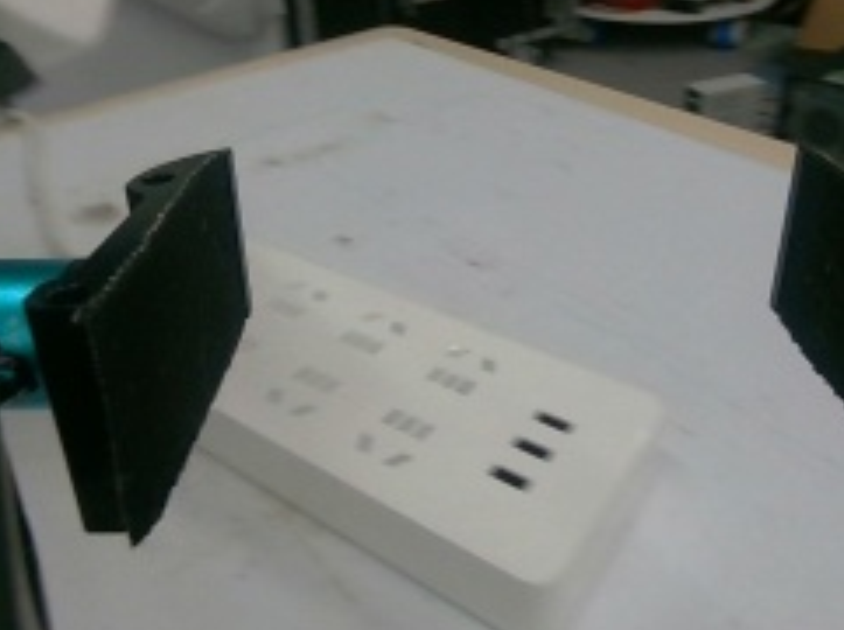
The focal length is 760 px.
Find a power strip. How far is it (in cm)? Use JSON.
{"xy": [450, 442], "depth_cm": 24.6}
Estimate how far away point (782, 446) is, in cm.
27.7
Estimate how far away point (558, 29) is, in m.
2.774
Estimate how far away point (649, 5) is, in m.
2.824
